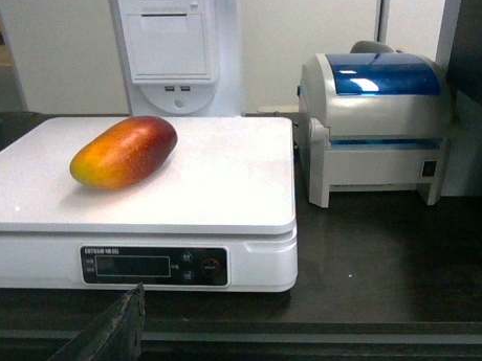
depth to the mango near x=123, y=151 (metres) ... 0.396
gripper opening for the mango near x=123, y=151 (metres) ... 0.058
